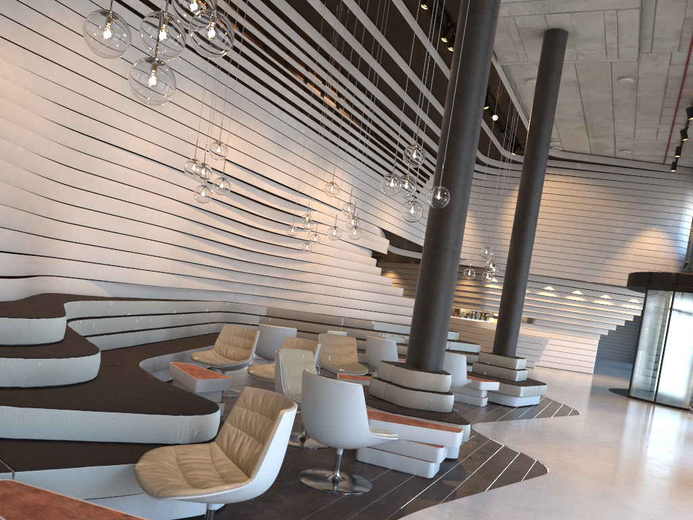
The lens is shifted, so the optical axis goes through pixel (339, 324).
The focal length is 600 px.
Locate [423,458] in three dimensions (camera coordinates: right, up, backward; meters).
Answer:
(0.66, -1.05, -4.69)

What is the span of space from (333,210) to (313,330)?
7.47 ft

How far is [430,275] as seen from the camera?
5.77m

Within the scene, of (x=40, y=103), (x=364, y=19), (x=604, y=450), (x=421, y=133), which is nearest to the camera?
(x=40, y=103)

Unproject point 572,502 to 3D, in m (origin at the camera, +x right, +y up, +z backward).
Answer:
(1.79, -1.36, -4.57)

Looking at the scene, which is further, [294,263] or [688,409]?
[688,409]

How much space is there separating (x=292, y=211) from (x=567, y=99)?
6.97 meters

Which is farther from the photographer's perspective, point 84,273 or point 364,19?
point 364,19

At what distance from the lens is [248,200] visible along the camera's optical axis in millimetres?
8928

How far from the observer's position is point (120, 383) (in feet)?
12.4

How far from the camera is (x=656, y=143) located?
14.8 metres

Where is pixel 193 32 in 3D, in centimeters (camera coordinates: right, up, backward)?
(-54, 107, -219)

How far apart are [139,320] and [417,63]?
744 centimetres

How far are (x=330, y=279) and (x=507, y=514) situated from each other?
7361 millimetres

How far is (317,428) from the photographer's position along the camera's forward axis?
158 inches

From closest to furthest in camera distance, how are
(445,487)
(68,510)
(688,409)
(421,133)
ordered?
(68,510)
(445,487)
(688,409)
(421,133)

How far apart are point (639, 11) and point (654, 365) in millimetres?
7078

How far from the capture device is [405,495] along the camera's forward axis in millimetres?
4175

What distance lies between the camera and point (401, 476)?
4.62 m

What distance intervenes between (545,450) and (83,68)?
6.08 meters

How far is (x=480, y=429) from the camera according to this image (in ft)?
22.7

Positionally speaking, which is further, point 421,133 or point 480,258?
point 480,258

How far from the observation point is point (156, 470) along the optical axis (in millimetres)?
2818
